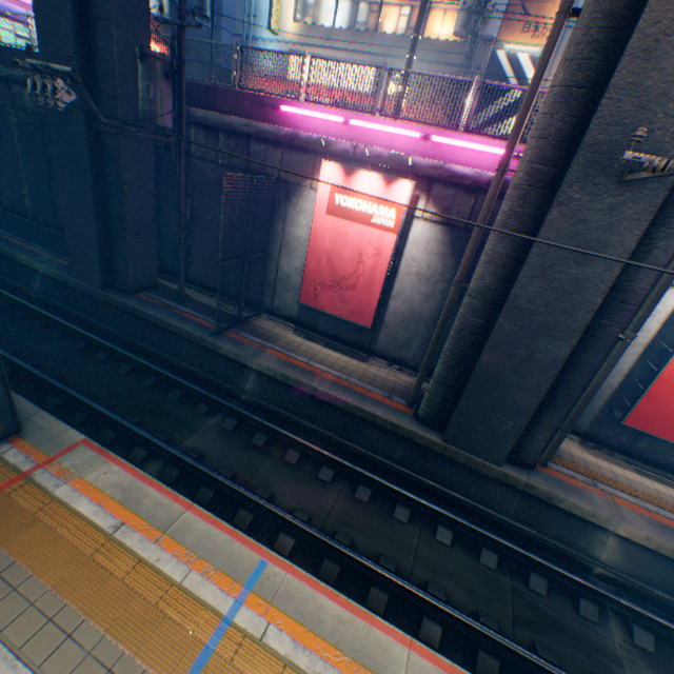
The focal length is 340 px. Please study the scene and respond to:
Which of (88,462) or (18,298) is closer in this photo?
(88,462)

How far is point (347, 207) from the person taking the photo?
9688 millimetres

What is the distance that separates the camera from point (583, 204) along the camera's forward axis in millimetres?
5977

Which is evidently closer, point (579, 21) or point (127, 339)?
point (579, 21)

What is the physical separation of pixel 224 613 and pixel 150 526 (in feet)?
6.05

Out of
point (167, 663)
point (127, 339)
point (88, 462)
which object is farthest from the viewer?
point (127, 339)

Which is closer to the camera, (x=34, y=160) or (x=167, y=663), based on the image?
(x=167, y=663)

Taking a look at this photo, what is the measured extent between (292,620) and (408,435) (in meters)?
5.19

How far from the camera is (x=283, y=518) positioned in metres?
7.09

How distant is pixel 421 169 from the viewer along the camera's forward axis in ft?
29.6

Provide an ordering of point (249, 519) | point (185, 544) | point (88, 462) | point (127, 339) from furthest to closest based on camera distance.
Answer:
point (127, 339) > point (249, 519) > point (88, 462) > point (185, 544)

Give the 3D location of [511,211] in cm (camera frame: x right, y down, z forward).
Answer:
(351, -254, 679)

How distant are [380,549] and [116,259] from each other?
1220cm

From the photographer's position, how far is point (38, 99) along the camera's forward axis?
721 cm

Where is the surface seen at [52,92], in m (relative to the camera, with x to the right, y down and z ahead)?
(-5.78, -4.97, 6.84)

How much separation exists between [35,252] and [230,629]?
52.9 ft

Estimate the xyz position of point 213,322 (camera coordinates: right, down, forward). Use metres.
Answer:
(-4.30, -0.49, 11.71)

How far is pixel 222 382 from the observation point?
34.6 feet

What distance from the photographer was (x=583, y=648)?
633 cm

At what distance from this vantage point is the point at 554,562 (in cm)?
775

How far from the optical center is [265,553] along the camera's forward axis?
17.9 ft

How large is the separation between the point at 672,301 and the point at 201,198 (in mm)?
14311

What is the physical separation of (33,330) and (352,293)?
10704 millimetres
